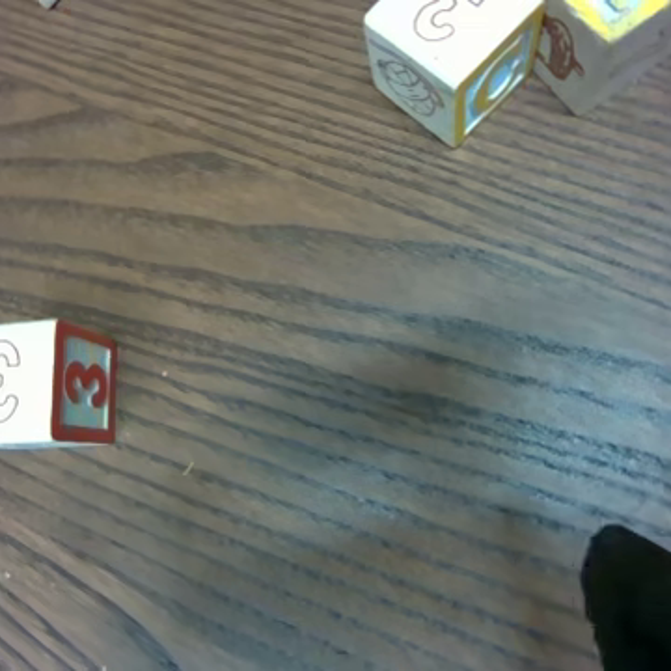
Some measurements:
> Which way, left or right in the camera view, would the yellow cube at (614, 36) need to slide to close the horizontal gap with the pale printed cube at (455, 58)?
left
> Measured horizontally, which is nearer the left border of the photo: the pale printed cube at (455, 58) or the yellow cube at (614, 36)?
the pale printed cube
